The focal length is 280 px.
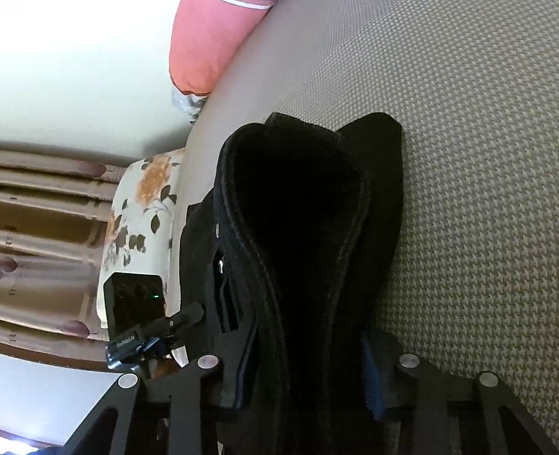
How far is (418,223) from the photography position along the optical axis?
0.095 meters

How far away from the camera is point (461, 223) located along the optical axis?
78 mm

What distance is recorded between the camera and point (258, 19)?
34.7cm

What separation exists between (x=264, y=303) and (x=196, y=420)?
43mm

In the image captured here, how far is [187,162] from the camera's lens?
0.675 meters

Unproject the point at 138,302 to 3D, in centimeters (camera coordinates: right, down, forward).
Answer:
(-18.2, 9.2, 31.0)

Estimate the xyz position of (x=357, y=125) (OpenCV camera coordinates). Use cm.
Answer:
(3.6, -4.9, 12.1)

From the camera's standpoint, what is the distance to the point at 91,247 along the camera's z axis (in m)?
0.953

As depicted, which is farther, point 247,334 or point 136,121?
point 136,121

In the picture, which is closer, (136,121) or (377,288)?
(377,288)

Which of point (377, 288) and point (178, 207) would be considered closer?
point (377, 288)

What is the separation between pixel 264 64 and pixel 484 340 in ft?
1.108

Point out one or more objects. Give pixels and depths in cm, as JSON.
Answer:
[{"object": "pink pillow", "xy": [223, 33], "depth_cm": 37.4}, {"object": "floral cushion", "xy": [142, 208], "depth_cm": 78.8}]

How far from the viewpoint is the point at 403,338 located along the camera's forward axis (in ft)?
0.301

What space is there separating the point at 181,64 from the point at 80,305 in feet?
3.525

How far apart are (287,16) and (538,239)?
339 millimetres

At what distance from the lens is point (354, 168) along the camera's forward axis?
0.329ft

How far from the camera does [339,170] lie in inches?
4.01
